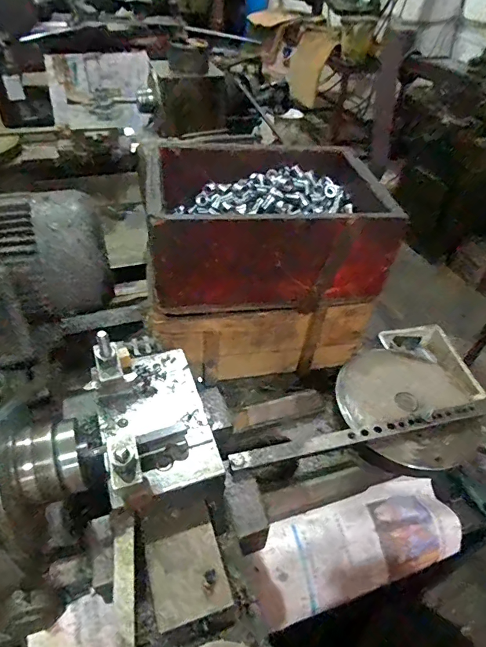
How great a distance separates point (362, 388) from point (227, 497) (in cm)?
24.3

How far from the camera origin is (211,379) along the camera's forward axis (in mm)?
736

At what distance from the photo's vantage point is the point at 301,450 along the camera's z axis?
496 mm

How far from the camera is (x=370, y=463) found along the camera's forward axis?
53.5cm

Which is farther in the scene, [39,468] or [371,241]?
[371,241]

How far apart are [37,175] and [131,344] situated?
0.888m

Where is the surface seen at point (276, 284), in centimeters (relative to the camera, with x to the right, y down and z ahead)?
(4.9, -5.8, 62.6)

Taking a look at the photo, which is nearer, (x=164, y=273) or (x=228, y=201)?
(x=164, y=273)

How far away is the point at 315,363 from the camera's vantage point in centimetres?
77.1

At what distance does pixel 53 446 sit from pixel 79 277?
1.011ft

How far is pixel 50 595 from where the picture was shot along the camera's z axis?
1.344 ft

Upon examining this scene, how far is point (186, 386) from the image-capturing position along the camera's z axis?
19.62 inches

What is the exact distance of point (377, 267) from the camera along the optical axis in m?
0.639

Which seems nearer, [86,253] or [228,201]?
[86,253]

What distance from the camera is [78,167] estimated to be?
116.6 cm

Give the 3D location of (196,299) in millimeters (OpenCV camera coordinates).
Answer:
(-67, -35, 611)

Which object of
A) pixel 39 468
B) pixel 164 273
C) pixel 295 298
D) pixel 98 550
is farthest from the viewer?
pixel 295 298

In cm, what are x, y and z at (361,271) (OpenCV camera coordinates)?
(17.7, -7.7, 64.1)

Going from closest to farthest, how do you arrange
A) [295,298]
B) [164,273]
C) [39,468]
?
[39,468]
[164,273]
[295,298]

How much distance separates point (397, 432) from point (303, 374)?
27.4 centimetres

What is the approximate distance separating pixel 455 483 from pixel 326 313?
1.029ft

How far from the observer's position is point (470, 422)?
558mm

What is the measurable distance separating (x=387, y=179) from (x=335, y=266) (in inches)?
88.33
